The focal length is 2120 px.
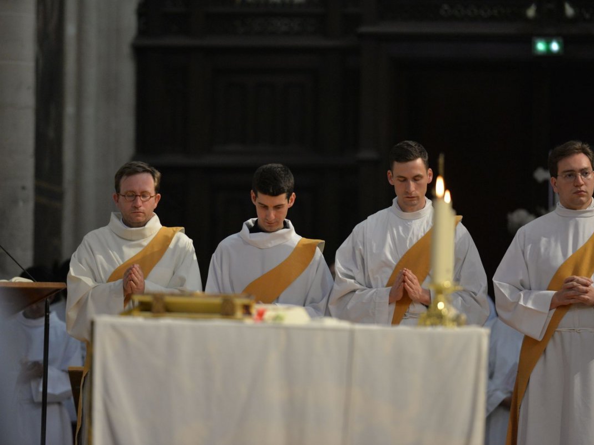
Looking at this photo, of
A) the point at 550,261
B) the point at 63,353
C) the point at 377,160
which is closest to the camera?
the point at 550,261

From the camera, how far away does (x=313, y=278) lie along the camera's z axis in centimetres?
1105

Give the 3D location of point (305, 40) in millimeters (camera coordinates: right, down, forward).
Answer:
(76, -1724, 20141)

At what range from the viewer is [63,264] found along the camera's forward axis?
16.8m

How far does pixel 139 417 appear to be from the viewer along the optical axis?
7.28m

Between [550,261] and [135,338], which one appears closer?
[135,338]

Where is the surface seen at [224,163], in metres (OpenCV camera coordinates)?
(-0.68, -0.56, 20.18)

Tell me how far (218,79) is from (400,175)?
10.0 m

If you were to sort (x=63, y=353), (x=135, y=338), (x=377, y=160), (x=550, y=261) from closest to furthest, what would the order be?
(x=135, y=338) < (x=550, y=261) < (x=63, y=353) < (x=377, y=160)

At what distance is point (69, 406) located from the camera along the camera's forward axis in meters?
15.8

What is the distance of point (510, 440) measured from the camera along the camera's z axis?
10973 mm

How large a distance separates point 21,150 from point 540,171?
4.56 meters

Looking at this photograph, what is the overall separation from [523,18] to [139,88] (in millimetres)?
3856

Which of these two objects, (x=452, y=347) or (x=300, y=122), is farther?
(x=300, y=122)

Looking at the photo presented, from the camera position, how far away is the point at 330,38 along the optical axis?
20.2 m

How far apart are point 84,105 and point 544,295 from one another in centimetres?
1053

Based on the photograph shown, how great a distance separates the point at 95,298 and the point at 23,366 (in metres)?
4.44

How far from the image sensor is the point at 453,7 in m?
19.6

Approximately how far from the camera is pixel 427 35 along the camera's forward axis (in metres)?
19.3

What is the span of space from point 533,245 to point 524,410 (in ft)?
2.75

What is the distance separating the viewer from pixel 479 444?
724 centimetres

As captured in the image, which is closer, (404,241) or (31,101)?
(404,241)

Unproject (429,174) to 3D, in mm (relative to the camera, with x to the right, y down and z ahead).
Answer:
(680, -245, 10901)
